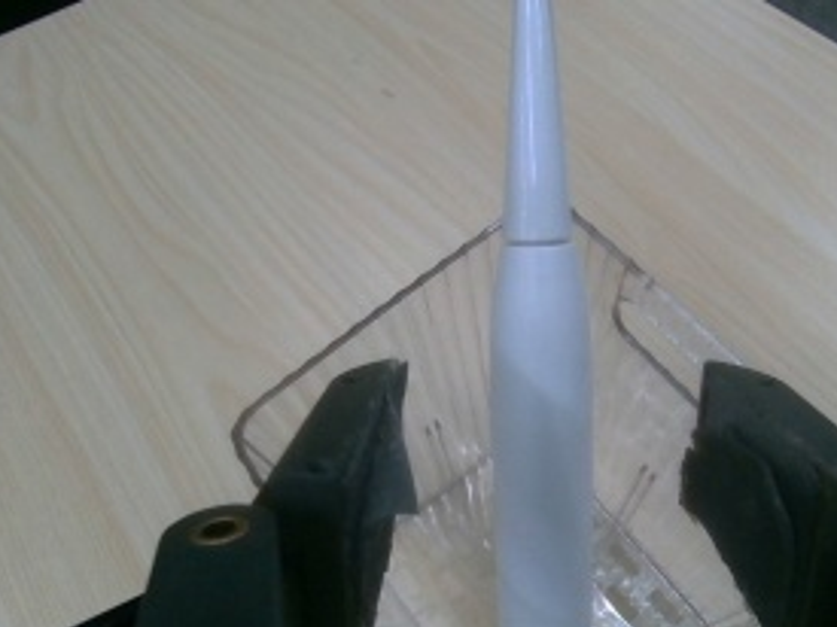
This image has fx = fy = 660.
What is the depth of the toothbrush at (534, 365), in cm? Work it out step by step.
Physical span ≈ 2.0 cm
Opposite edges: (491, 365), (588, 365)
Span in pixels = 588 − 491 = 97 px
Depth = focal length × physical span ÷ span in pixels = 660 × 2.0 ÷ 97 = 13.6 cm
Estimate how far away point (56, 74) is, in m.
0.36
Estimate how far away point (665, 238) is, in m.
0.29
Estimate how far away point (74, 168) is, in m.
0.33
